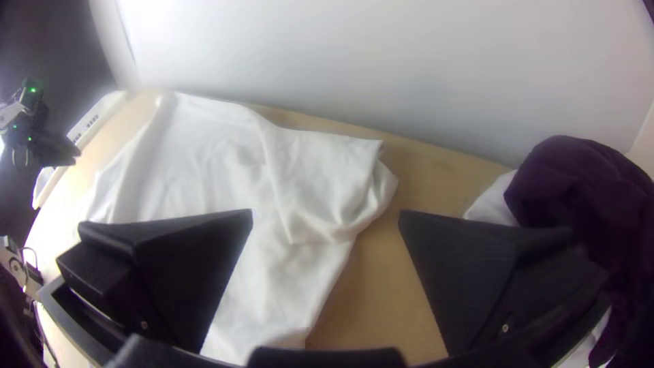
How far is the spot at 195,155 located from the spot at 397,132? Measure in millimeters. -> Approx. 419 mm.
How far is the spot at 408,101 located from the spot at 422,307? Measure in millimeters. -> Approx. 375 mm.
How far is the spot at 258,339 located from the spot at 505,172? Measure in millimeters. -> Approx. 427 mm.
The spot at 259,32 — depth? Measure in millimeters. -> Approx. 457 mm.
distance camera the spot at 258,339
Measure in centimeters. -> Approx. 17.6 cm.
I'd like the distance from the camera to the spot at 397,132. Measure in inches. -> Approx. 20.1 in.
